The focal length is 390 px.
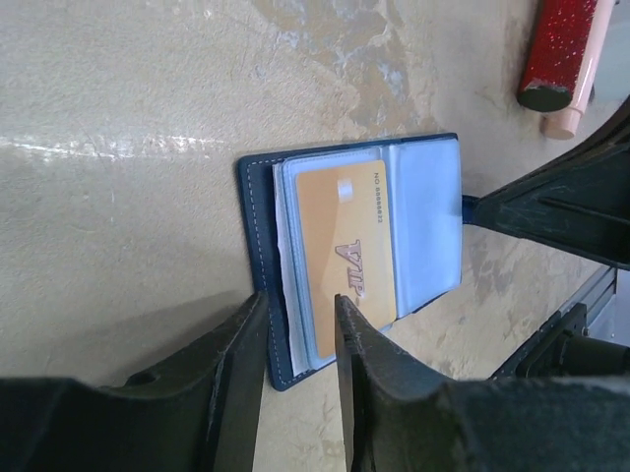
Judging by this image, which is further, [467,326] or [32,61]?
[467,326]

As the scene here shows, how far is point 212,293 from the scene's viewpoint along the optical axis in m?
0.15

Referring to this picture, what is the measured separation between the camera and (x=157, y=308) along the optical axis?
5.25 inches

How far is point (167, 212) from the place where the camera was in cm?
13.3

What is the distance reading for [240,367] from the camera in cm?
9.4

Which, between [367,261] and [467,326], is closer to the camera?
[367,261]

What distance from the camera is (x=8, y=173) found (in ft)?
0.34

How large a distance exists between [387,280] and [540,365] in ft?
0.95

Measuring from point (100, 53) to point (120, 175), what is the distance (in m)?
0.04

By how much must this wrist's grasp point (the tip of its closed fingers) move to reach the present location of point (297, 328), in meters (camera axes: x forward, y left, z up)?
(0.019, 0.002, -0.015)

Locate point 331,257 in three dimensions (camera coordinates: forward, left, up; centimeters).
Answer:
(17.1, -0.4, -0.8)

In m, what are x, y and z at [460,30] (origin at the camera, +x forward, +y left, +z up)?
(0.247, -0.090, 0.136)

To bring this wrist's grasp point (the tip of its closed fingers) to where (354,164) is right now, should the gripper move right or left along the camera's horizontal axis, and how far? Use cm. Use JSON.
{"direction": "right", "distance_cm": 2.3}

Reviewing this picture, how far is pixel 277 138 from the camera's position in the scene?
0.16 meters

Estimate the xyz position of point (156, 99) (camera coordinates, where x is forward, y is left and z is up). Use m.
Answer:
(0.126, 0.055, 0.046)

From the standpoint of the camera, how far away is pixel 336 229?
172mm

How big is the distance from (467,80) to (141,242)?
9.19 inches

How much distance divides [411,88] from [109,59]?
0.16m

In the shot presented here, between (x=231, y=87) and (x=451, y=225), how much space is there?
0.510ft

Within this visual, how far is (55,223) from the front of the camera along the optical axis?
11.1cm

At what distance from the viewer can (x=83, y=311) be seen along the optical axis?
118 millimetres

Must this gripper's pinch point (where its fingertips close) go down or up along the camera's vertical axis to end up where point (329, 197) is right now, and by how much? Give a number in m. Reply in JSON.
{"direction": "up", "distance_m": 0.043}

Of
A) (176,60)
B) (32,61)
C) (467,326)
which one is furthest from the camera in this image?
(467,326)

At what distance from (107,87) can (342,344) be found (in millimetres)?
105

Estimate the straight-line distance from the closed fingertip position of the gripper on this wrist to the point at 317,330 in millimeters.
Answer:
29

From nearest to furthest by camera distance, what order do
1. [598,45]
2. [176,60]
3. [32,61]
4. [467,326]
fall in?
[32,61] < [176,60] < [467,326] < [598,45]

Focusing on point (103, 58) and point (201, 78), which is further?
point (201, 78)
